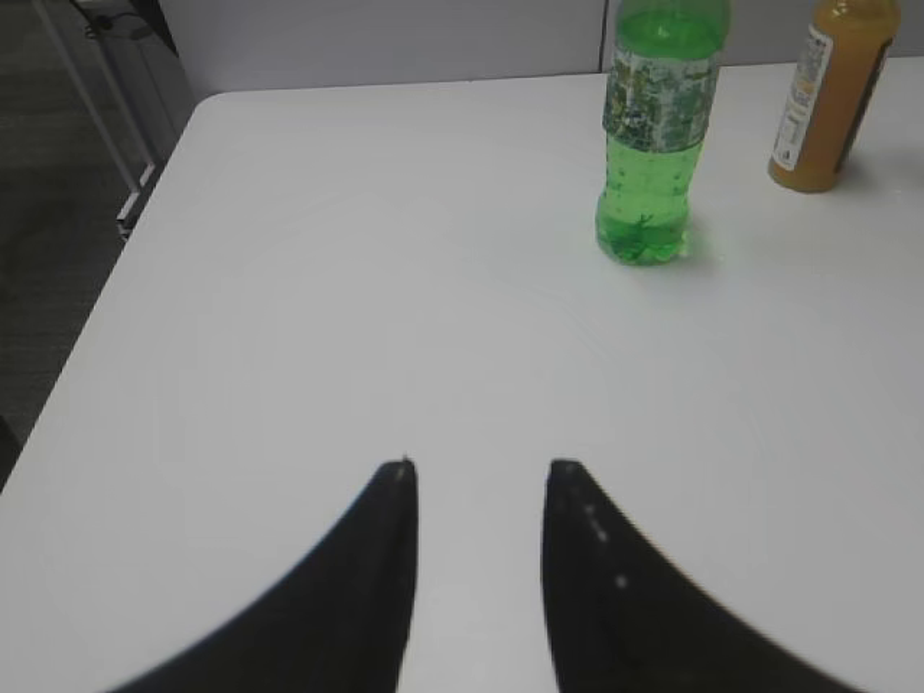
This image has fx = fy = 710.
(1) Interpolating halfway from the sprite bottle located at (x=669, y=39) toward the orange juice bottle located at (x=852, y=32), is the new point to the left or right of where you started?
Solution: right
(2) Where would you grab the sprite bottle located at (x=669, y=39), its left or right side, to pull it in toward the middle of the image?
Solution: left
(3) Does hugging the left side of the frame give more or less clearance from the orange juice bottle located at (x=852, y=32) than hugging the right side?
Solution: more
